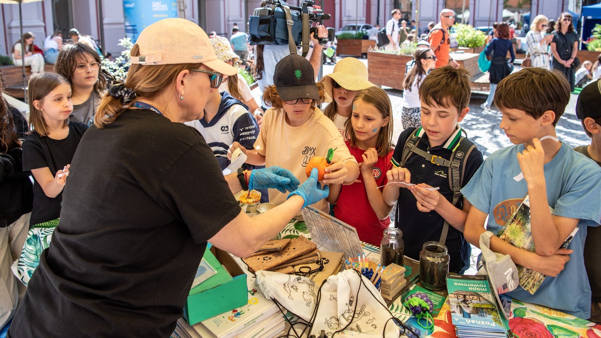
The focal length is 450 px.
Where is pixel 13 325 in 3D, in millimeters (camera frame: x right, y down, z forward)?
(-934, 508, 1457)

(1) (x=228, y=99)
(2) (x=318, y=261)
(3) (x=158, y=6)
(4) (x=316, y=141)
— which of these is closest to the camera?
(2) (x=318, y=261)

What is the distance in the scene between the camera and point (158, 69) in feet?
4.61

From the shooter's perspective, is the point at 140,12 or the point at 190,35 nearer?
the point at 190,35

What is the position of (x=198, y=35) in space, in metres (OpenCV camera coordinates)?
(-0.33, -0.43, 1.45)

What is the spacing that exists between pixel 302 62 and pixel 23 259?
6.11ft

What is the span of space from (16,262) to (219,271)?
4.82 ft

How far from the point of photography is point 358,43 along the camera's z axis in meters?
19.6

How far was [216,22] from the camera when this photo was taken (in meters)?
18.5

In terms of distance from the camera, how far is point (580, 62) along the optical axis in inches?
452

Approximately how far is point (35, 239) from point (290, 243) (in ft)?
5.13

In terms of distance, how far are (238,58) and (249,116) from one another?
1046 mm

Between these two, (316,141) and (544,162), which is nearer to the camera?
(544,162)

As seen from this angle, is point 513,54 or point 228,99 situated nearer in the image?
point 228,99

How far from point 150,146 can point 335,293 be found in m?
0.87

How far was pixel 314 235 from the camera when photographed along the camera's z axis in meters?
2.25

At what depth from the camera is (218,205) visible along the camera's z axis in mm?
1288

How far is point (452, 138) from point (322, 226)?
2.44 ft

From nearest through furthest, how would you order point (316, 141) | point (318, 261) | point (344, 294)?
point (344, 294) < point (318, 261) < point (316, 141)

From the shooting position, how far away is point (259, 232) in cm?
145

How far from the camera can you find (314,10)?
423 cm

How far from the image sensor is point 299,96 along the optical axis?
2.29 m

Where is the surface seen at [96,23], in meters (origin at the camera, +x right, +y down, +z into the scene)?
(-6.57, -4.68, 14.45)
